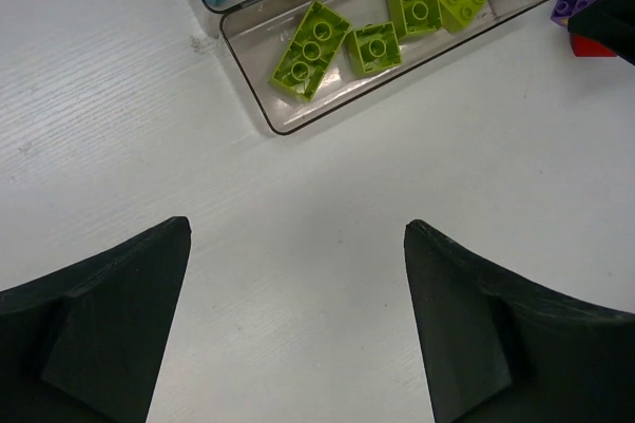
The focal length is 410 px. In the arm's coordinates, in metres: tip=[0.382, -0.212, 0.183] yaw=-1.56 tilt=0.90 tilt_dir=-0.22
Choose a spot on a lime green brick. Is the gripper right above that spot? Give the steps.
Lime green brick: at (314, 46)
Spot straight below the gripper: (243, 200)
Gap right in the picture ≈ 0.046 m
Gap up in the picture ≈ 0.108 m
Picture right, in the arm's axes = (cos(yaw), sin(yaw)) = (cos(-1.56), sin(-1.56)) = (0.011, -1.000)
Picture up, in the arm's axes = (-sin(yaw), cos(yaw)) = (1.000, 0.011)
Move = gap right * picture right + gap up * picture up = 0.046 * (0.011, -1.000) + 0.108 * (1.000, 0.011) = (0.109, -0.045) m
New position = tip + move = (0.382, -0.212) + (0.109, -0.045) = (0.491, -0.257) m
Length of the move = sqrt(0.109^2 + (-0.045)^2) = 0.118 m
Lined up (within 0.02 m)? 0.118 >= 0.02, so no
